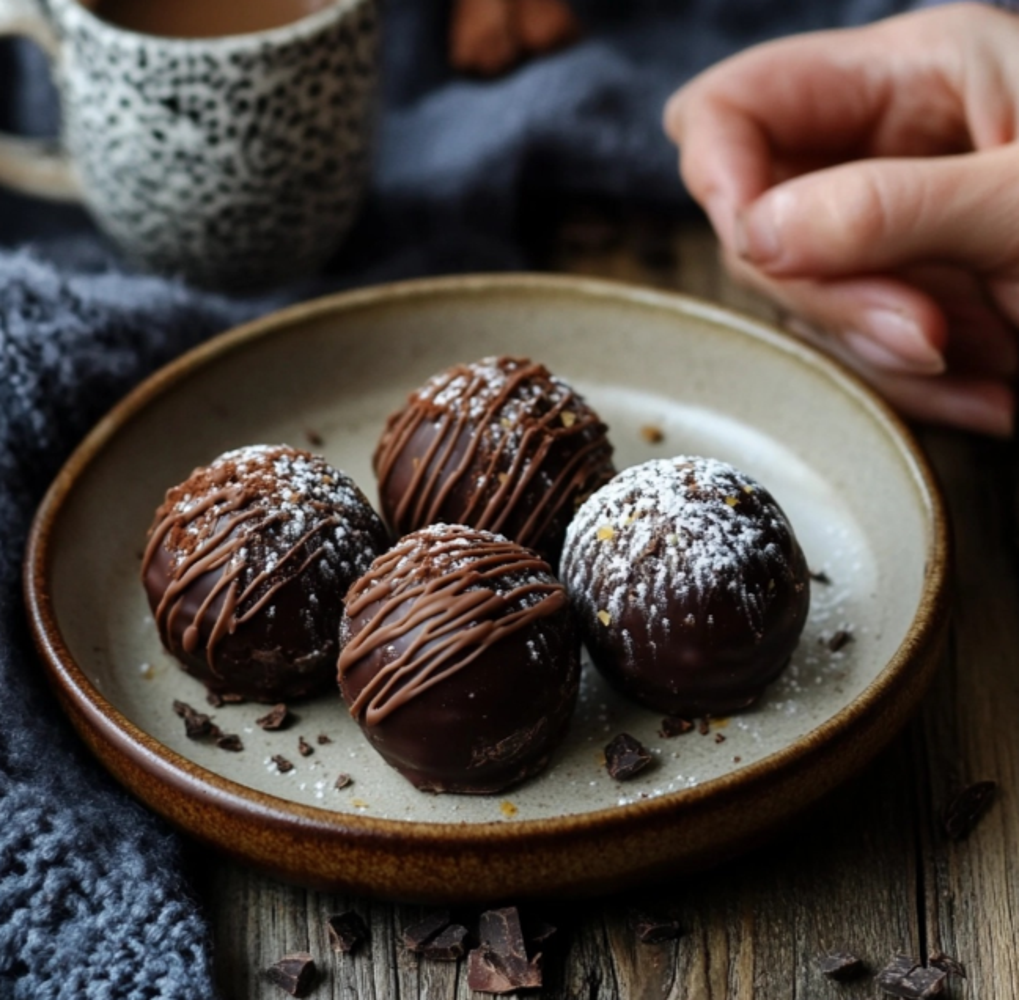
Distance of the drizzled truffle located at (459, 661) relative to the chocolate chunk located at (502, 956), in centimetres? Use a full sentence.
Measured point to point, the chocolate chunk located at (502, 956) and the drizzled truffle located at (459, 661) are 4.6 centimetres apart.
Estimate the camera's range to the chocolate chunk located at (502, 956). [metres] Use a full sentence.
The range from the camera to the chocolate chunk located at (502, 956) is 0.319 metres.
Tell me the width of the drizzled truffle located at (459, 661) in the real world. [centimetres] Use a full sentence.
The drizzled truffle located at (459, 661) is roughly 3.8 centimetres across.
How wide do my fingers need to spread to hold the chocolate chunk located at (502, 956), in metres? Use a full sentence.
The span of the chocolate chunk located at (502, 956) from edge to edge is 0.013 metres.
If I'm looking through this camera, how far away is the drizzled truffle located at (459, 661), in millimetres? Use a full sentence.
The camera sees the drizzled truffle located at (459, 661) at a depth of 323 millimetres.
